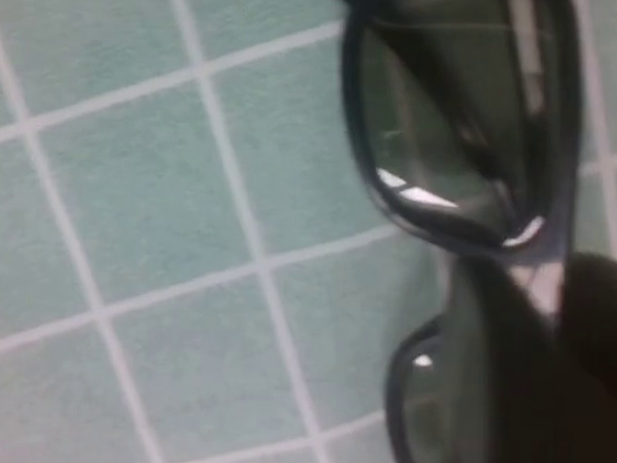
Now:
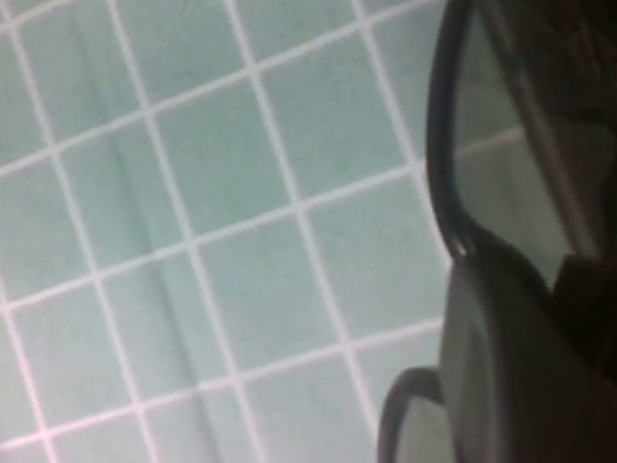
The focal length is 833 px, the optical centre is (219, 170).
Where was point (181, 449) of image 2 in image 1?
out of view
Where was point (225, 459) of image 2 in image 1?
out of view
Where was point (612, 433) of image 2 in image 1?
on the gripper
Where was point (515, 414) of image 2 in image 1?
on the gripper
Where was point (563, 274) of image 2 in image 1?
on the gripper
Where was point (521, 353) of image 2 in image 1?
on the gripper
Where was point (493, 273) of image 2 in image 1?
on the gripper
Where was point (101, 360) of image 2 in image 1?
out of view
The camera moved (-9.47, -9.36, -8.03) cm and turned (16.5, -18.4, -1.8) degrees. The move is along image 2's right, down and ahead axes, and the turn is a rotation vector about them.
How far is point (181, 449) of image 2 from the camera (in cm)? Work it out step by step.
Same point in image 1: out of view, so can't triangulate
Depth ≈ 30.0 cm
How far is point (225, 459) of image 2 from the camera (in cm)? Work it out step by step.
Same point in image 1: out of view, so can't triangulate
Depth ≈ 29.5 cm
